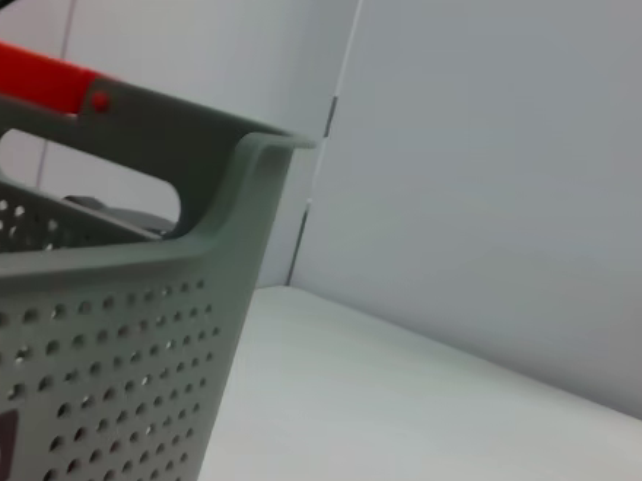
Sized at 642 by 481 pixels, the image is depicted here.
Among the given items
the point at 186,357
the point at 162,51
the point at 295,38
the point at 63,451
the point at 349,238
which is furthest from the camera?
the point at 349,238

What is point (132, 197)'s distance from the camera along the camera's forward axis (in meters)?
0.682

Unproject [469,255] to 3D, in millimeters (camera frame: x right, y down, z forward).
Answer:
(147, 15, 882)

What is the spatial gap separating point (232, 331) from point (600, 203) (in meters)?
0.584

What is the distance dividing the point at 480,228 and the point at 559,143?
10.9 centimetres

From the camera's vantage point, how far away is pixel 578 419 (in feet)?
2.484

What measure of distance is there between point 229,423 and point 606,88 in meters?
0.491

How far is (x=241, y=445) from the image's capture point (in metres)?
0.529

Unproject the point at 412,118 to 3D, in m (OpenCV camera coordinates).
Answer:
(0.092, -0.123, 0.895)

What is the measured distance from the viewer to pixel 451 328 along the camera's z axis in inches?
35.17

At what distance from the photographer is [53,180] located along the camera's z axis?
0.599m

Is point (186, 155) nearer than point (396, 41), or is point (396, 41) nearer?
point (186, 155)

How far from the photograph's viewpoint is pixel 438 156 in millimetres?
887

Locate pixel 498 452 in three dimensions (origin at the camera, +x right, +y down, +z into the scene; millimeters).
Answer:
(125, 150, 629)

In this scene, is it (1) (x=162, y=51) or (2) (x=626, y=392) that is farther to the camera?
(2) (x=626, y=392)

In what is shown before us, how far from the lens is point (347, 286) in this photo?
930mm

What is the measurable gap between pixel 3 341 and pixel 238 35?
1.814 feet

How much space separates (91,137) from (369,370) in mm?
387

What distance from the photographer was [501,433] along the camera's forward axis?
26.33 inches

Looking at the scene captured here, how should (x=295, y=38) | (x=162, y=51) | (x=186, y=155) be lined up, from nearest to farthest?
(x=186, y=155) → (x=162, y=51) → (x=295, y=38)

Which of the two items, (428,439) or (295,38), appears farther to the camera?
(295,38)

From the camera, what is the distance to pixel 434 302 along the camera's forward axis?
0.898m

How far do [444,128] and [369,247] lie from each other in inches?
5.60
